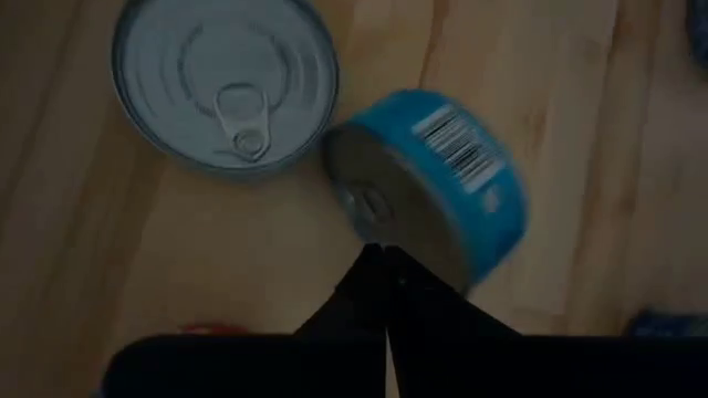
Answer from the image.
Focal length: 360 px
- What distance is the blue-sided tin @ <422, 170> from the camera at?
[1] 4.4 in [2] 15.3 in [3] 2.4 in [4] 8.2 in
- 1
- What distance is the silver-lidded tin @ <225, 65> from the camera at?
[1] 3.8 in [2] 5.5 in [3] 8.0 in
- 2
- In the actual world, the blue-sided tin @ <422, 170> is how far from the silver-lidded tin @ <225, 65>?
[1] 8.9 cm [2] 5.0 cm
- 1
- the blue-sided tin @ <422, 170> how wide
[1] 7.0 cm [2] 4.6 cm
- 1
